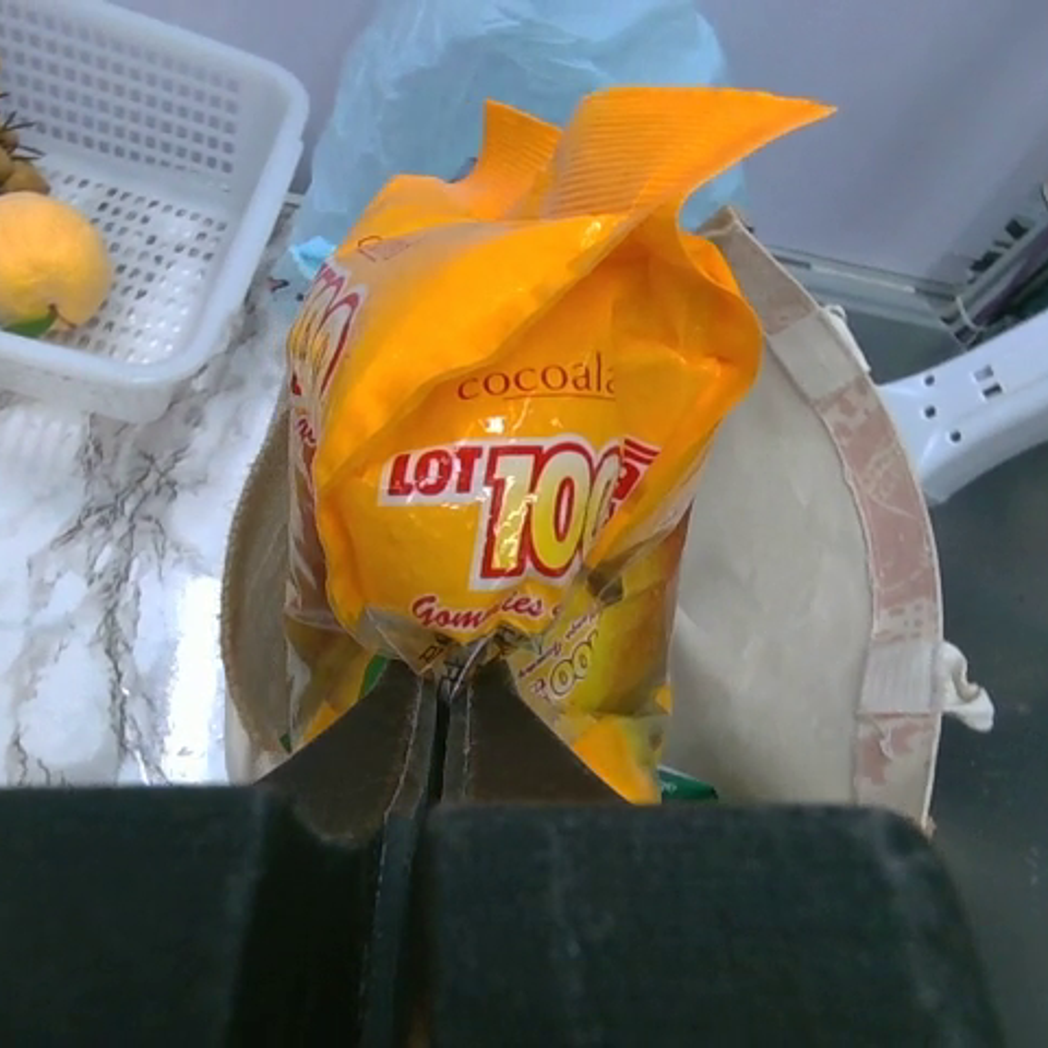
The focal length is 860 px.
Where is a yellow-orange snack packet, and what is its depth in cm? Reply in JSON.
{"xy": [522, 354], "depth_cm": 11.6}
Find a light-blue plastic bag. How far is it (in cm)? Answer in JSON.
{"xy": [422, 70], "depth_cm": 45.0}
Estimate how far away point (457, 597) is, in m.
0.114
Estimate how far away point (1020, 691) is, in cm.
60.9
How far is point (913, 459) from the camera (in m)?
0.422
